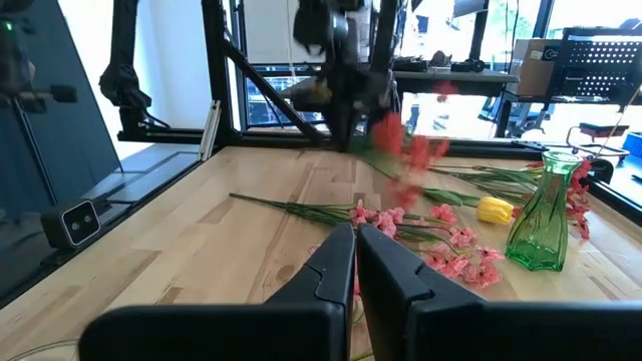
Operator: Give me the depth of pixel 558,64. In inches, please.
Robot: Roughly 81.2 inches
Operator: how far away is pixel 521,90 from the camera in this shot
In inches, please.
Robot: Roughly 89.1 inches
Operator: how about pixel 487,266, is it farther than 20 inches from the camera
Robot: No
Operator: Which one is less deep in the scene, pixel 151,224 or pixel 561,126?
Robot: Pixel 151,224
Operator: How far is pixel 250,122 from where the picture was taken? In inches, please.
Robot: Roughly 36.5 inches
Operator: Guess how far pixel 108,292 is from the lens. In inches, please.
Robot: Roughly 12.8 inches
